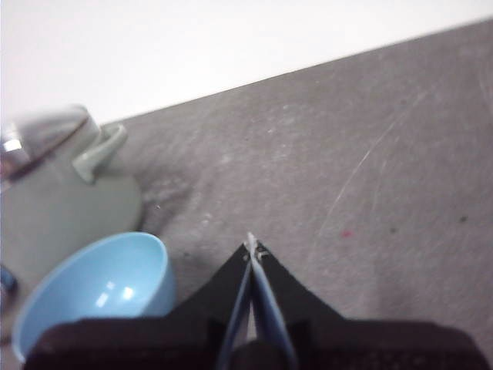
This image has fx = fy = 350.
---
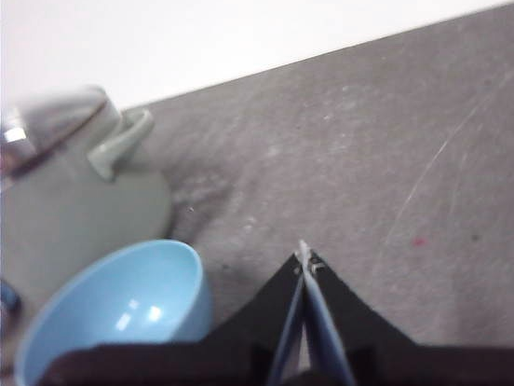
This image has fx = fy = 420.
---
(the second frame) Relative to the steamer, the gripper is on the right.
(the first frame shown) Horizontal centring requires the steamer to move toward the right.
